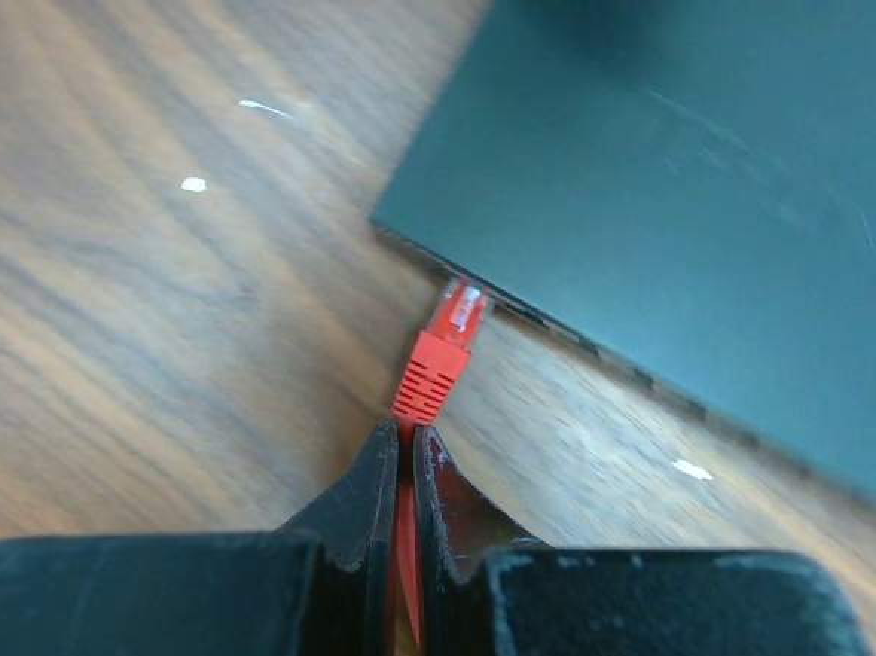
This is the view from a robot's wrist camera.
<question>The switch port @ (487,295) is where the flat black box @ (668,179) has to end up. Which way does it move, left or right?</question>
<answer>left</answer>
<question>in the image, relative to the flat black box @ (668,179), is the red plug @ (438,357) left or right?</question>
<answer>left</answer>
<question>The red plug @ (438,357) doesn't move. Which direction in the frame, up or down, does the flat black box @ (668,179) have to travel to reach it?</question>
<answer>down</answer>
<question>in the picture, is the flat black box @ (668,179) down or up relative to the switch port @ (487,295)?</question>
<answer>up</answer>
